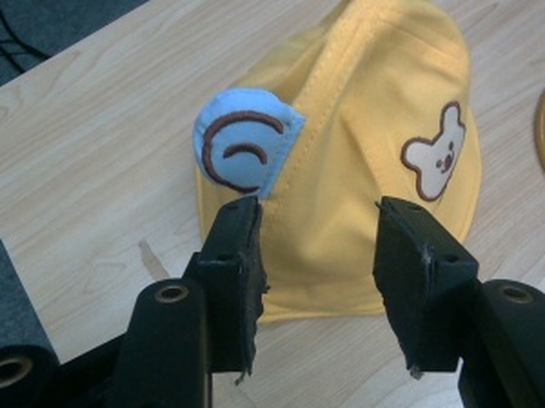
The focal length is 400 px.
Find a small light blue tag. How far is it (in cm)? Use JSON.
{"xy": [247, 129], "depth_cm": 14.3}
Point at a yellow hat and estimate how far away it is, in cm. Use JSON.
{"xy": [340, 129], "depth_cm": 17.6}
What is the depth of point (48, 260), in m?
0.269
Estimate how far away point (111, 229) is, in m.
0.273
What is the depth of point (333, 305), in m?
0.231
